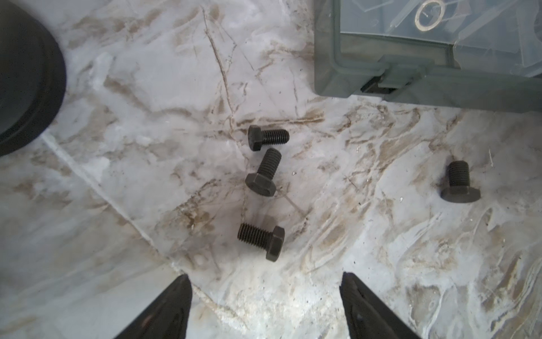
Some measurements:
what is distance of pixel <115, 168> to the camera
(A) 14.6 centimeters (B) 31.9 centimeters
(A) 14.6 centimeters
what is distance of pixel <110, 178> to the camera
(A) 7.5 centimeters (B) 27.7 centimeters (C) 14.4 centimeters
(C) 14.4 centimeters
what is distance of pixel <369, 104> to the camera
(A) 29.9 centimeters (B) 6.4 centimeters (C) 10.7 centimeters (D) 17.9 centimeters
(D) 17.9 centimeters
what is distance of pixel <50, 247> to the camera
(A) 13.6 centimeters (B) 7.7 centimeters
(A) 13.6 centimeters
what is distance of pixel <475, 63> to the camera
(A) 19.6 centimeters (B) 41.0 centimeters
(A) 19.6 centimeters
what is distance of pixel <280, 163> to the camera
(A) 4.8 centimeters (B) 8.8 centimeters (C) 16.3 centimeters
(C) 16.3 centimeters
